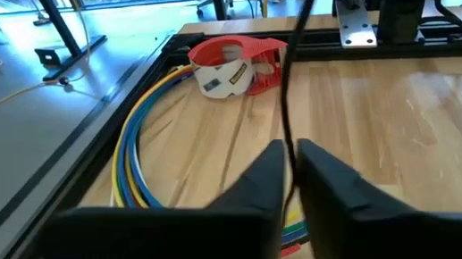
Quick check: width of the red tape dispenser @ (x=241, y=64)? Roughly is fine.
0.11 m.
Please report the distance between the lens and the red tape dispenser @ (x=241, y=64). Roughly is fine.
0.38 m.
